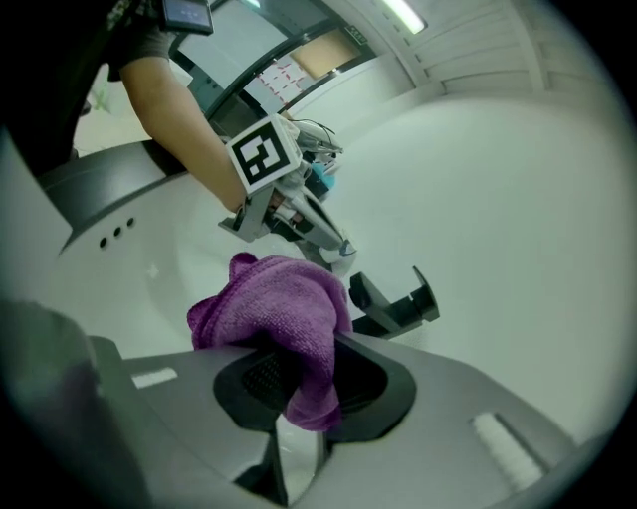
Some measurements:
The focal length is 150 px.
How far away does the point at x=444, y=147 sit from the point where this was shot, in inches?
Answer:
18.2 in
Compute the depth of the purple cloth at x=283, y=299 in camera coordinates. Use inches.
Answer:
3.3 in
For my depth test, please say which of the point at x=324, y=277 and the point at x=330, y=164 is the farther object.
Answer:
the point at x=330, y=164
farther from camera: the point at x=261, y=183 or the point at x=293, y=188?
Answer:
the point at x=293, y=188
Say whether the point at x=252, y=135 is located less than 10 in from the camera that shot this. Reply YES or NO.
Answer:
YES
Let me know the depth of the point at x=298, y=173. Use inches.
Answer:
6.9 in
